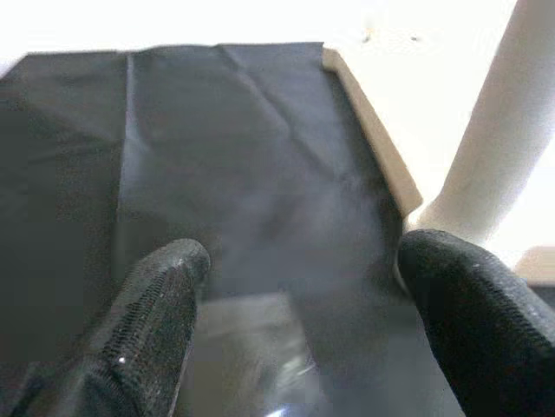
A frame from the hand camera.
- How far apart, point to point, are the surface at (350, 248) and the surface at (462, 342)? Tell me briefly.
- It's about 16.9 cm.
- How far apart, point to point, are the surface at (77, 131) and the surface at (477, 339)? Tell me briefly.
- It's about 39.7 cm.
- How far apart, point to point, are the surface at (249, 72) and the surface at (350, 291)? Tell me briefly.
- It's about 42.8 cm.
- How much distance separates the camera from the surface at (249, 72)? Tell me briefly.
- Somewhere near 54.1 cm.
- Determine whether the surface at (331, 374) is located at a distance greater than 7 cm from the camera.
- yes
